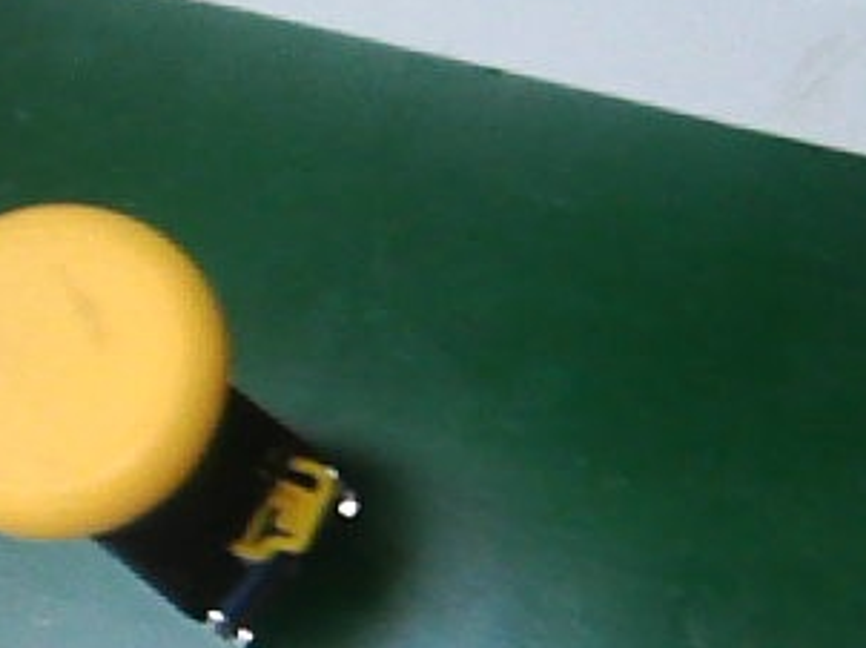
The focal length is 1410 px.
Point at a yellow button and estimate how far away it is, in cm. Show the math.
Pixel: (61, 339)
Edge pixels: (57, 205), (57, 537)
Size in the image = 537 - 205 = 332 px
Actual size ≈ 3.5 cm
Depth = focal length × actual size / size in the image = 1410 × 3.5 / 332 = 14.9 cm
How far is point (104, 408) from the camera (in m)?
0.142
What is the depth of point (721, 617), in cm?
21.1
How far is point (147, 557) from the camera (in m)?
0.170
